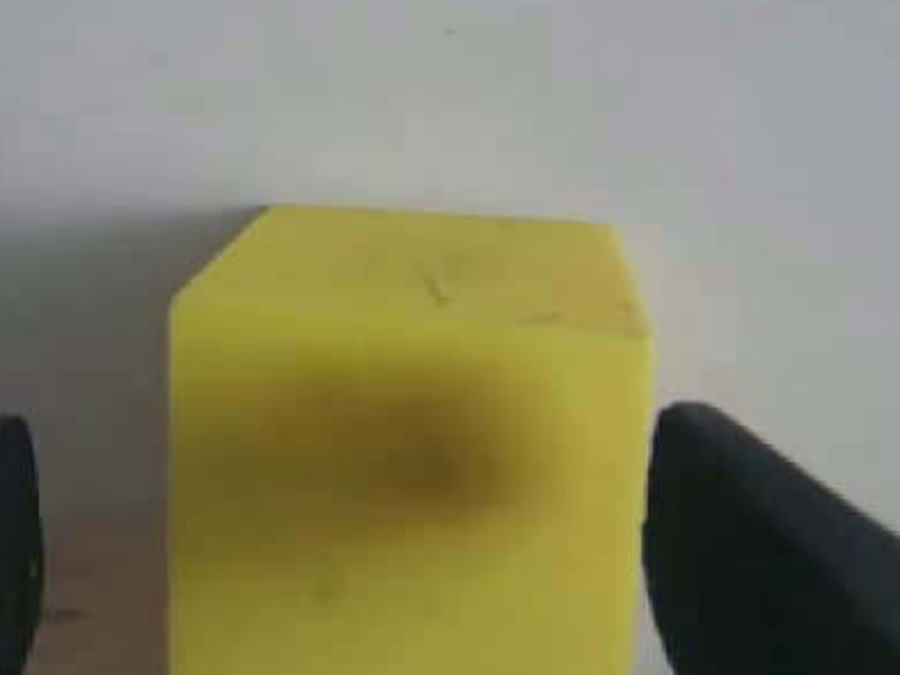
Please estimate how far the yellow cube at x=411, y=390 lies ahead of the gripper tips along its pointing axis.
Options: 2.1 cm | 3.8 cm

2.1 cm

